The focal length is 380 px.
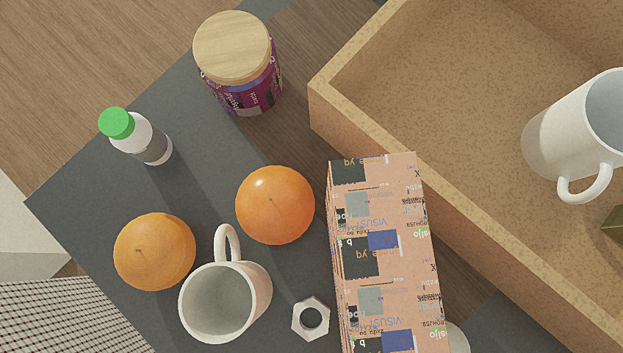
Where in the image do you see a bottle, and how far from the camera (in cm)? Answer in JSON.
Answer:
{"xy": [135, 135], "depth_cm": 38.4}

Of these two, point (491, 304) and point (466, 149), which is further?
point (466, 149)

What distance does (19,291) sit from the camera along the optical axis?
0.567m

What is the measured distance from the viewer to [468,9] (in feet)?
1.595

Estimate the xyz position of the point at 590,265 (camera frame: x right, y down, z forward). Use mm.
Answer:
(306, 97, 418)

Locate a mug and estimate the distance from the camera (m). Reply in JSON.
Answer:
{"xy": [572, 139], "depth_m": 0.362}

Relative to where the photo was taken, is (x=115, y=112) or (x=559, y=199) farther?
(x=559, y=199)

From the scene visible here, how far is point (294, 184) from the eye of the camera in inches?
14.81

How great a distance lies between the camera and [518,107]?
0.458 m

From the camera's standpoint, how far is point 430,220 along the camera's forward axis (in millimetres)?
399

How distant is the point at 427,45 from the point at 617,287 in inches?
13.58

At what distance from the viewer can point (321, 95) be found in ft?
1.121

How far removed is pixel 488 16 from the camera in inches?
19.04

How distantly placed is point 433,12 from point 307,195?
0.298 m

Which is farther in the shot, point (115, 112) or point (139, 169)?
point (139, 169)

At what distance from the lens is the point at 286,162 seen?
454mm

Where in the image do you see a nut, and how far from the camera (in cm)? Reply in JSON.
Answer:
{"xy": [306, 331], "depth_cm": 39.5}

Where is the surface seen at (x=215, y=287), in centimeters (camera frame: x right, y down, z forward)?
(-10.5, 12.2, 41.8)

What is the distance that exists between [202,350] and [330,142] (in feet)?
0.886

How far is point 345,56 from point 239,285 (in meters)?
0.266
